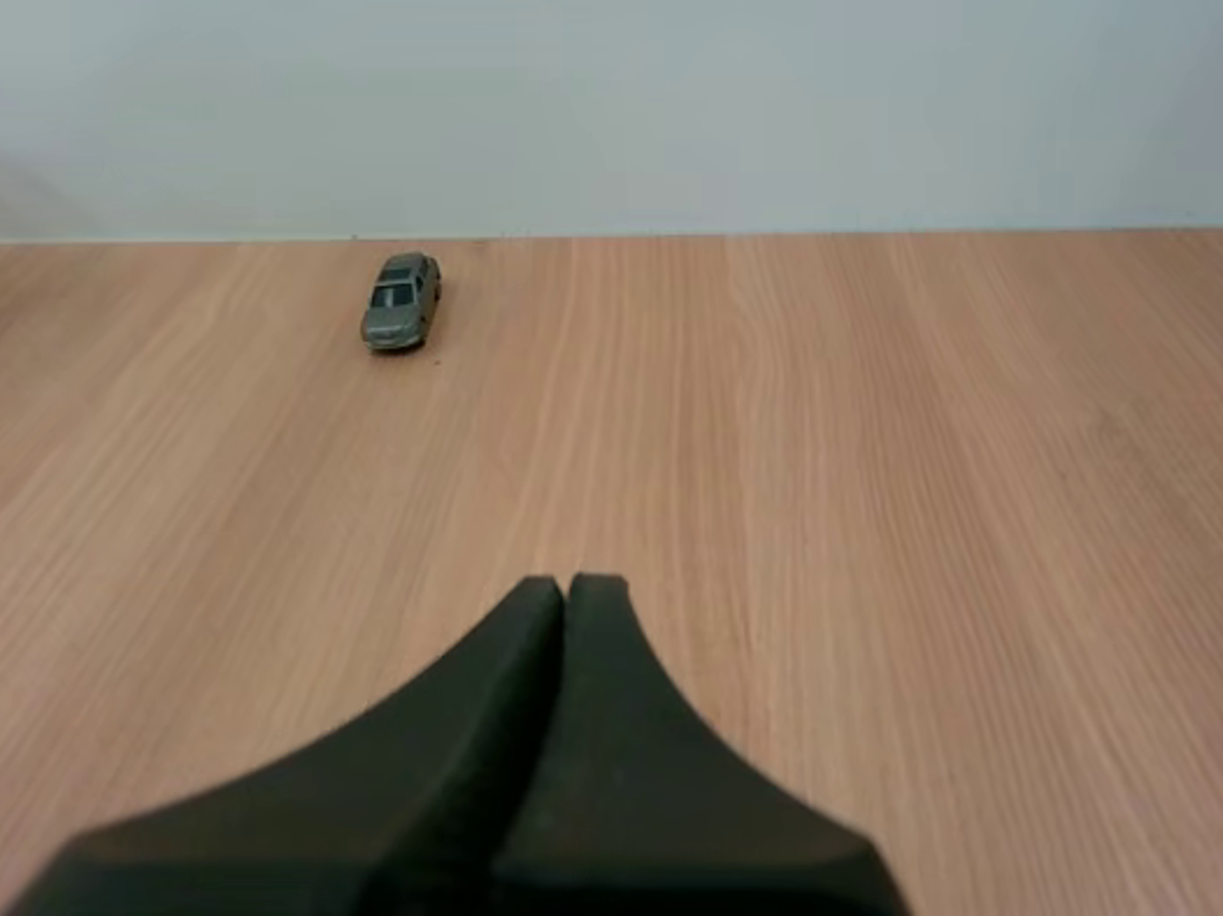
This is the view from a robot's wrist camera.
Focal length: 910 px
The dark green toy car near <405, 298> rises 2.2 centimeters from the table.
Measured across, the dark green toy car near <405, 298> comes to 2.9 centimeters.
